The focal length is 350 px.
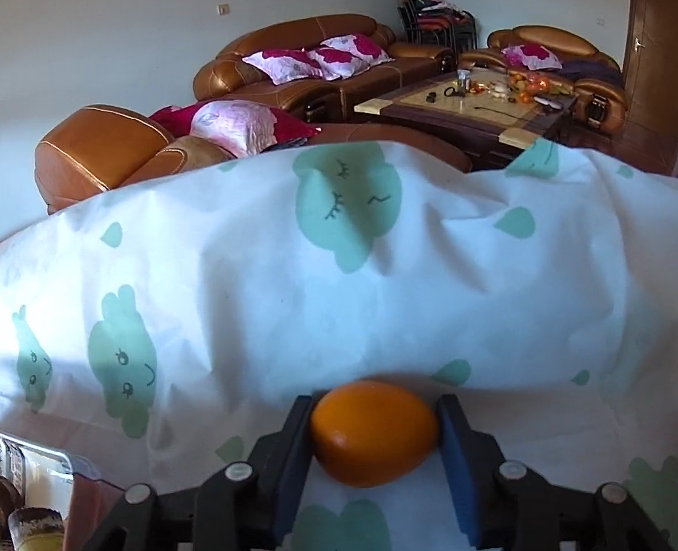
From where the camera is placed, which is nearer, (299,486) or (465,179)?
(299,486)

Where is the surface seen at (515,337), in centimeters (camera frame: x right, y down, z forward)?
(5.8, 2.0, 10.4)

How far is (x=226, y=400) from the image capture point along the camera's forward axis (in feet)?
0.412

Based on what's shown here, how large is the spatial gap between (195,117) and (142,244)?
117.6 centimetres

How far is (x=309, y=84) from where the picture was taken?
5.886ft

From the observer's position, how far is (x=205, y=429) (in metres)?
0.122

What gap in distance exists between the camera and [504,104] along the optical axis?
131.9cm

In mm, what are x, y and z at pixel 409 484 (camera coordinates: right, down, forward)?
(23, 70, 100)

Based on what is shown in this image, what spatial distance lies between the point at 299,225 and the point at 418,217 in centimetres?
4.0

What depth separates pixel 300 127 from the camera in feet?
4.173

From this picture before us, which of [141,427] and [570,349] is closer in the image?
[570,349]

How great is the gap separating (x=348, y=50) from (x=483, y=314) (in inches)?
108.84

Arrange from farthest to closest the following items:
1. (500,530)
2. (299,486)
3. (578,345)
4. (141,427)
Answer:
1. (141,427)
2. (578,345)
3. (299,486)
4. (500,530)

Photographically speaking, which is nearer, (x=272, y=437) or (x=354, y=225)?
(x=272, y=437)

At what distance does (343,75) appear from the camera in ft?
6.760

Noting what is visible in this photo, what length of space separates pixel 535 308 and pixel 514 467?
0.181 ft

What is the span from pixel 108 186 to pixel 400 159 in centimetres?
96.1

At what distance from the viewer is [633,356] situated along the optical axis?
9.9 cm

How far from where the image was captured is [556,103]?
53.15 inches

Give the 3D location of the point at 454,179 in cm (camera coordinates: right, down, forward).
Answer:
(4.3, -3.8, 12.6)

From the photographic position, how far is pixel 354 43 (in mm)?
2321

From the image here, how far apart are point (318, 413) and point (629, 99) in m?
4.342

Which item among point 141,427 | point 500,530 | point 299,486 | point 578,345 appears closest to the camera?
point 500,530
